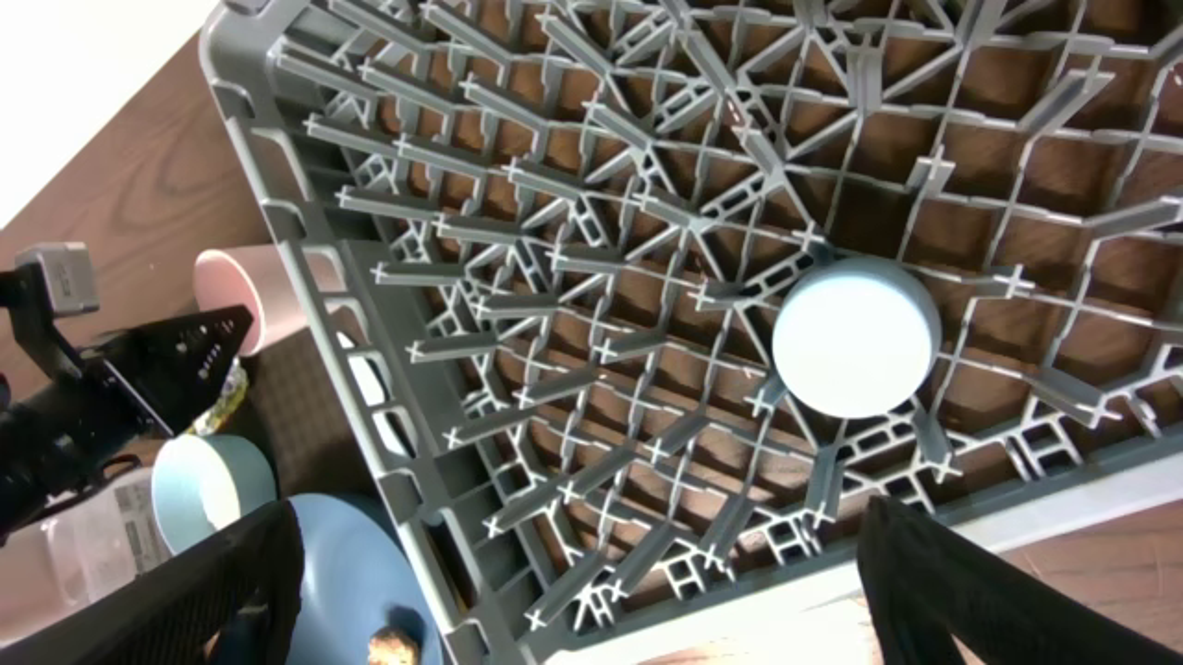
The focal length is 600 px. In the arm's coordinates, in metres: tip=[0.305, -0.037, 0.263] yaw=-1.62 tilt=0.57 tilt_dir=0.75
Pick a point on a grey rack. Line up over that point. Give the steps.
Grey rack: pixel (500, 200)
Where the gripper would land: (766, 394)
Gap right in the image ≈ -0.189 m
Gap up in the image ≈ 0.111 m
Image right, in the arm's axes = (cos(yaw), sin(yaw)) = (cos(-1.62), sin(-1.62)) = (-0.049, -0.999)
Image up, in the arm's axes = (-sin(yaw), cos(yaw)) = (0.999, -0.049)
Move = gap right * image right + gap up * image up = -0.189 * (-0.049, -0.999) + 0.111 * (0.999, -0.049) = (0.120, 0.183) m
New position = tip + move = (0.305, -0.037) + (0.120, 0.183) = (0.425, 0.146) m
Length of the move = sqrt(0.120^2 + 0.183^2) = 0.219 m
Lined up already (within 0.02 m)? 0.219 >= 0.02, so no
